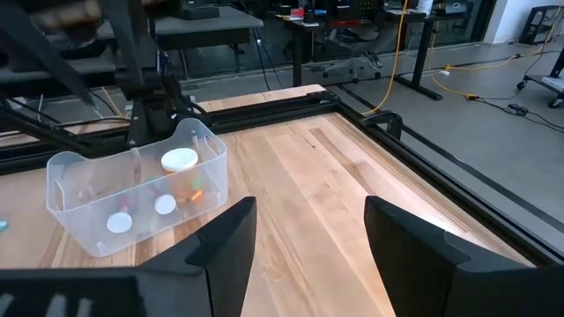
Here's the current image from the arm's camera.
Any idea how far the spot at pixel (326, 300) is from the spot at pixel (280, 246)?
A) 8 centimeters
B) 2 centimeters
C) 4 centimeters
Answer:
A
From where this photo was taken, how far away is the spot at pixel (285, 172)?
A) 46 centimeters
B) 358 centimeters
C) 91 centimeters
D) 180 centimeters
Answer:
A
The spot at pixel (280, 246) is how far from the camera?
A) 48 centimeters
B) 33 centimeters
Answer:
B
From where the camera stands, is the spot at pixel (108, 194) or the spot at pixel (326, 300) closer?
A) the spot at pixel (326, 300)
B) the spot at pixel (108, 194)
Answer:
A
